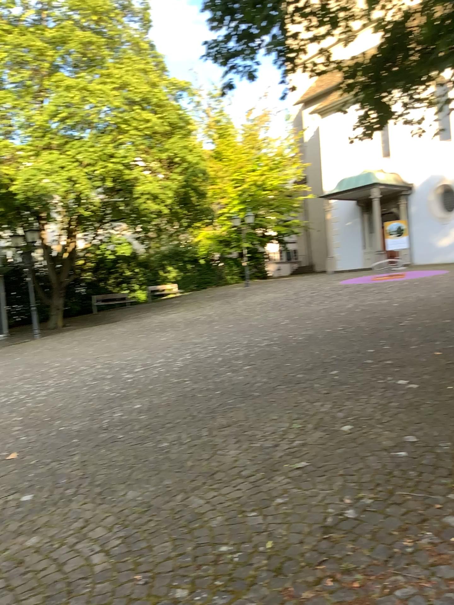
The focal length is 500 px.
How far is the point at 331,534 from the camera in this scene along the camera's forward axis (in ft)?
7.93

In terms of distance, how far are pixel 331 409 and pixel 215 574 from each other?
235cm

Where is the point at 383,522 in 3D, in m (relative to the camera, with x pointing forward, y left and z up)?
(2.45, -0.77, -1.11)

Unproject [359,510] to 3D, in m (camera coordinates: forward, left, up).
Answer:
(2.59, -0.69, -1.11)

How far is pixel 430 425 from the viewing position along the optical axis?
3.65 meters

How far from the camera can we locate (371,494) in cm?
275

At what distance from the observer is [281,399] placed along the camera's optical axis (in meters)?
4.85

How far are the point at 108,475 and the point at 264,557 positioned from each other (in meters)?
1.67

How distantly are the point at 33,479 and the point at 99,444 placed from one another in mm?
657

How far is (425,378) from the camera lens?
16.1 feet

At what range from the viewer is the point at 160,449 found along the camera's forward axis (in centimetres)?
398

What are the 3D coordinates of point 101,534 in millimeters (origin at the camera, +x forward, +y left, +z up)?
(2799, 692, -1328)

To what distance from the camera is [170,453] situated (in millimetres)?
3850

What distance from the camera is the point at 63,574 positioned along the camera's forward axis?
8.06 feet

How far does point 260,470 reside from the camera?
10.8 ft
